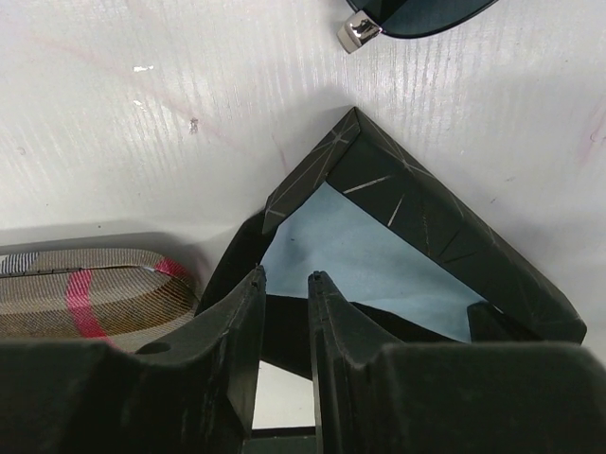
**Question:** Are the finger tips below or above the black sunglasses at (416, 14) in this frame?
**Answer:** Below

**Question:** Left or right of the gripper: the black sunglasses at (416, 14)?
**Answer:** Right

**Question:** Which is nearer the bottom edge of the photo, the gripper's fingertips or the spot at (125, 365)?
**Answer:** The spot at (125, 365)

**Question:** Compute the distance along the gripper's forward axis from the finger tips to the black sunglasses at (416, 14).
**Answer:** About 30 millimetres

